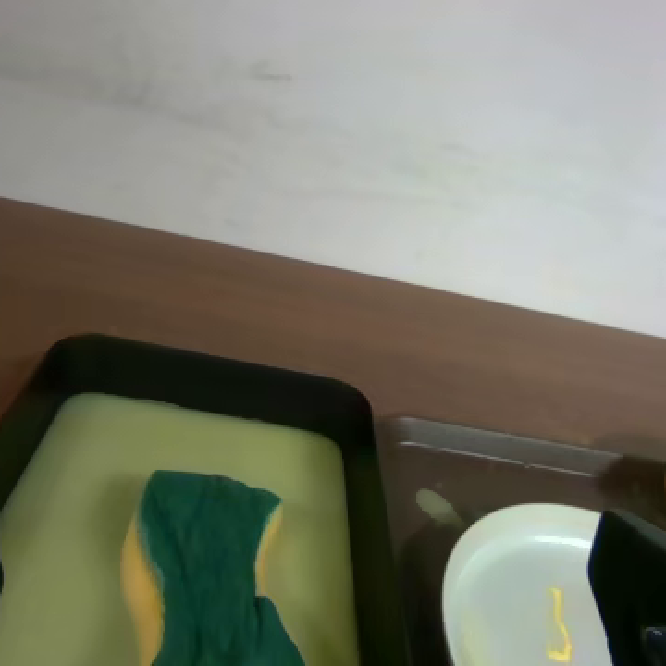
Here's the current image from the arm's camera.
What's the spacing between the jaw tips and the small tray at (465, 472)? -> 318 millimetres
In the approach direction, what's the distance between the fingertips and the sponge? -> 133 millimetres
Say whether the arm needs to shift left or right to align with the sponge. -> left
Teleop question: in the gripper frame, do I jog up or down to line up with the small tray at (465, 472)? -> down
